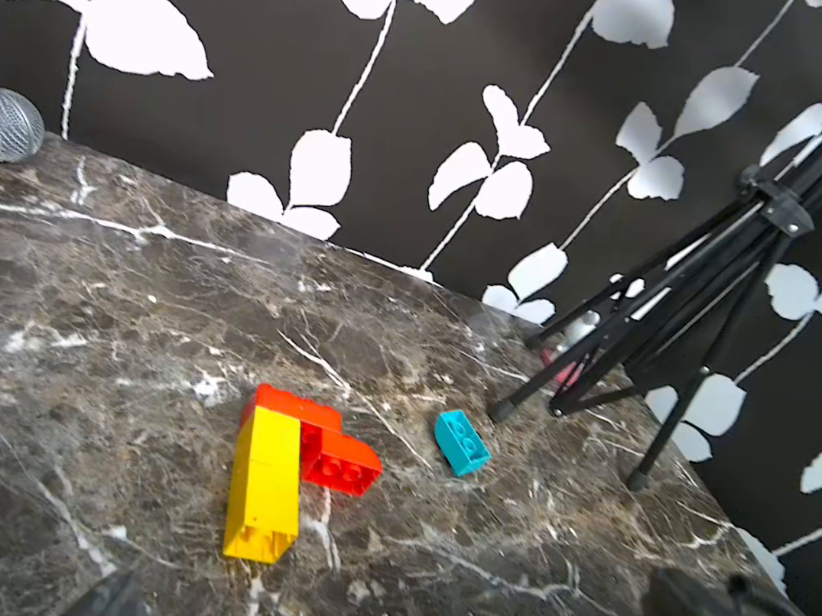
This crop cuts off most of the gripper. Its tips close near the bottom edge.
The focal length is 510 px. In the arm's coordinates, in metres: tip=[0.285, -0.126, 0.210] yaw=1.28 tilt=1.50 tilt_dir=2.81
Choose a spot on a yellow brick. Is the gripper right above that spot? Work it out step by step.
Yellow brick: pixel (263, 516)
Spot straight below the gripper: below the image
Error right in the image ~ 0.021 m
Error up in the image ~ 0.127 m
Image right, in the arm's axes = (cos(yaw), sin(yaw)) = (cos(1.28), sin(1.28)) = (0.287, 0.958)
Image up, in the arm's axes = (-sin(yaw), cos(yaw)) = (-0.958, 0.287)
Move = error right * image right + error up * image up = 0.021 * (0.287, 0.958) + 0.127 * (-0.958, 0.287) = (-0.116, 0.057) m
Goal = tip + move = (0.285, -0.126) + (-0.116, 0.057) = (0.169, -0.069) m
Length of the move = sqrt((-0.116)**2 + 0.057**2) = 0.129 m
Lined up (within 0.02 m)? 0.129 >= 0.02, so no
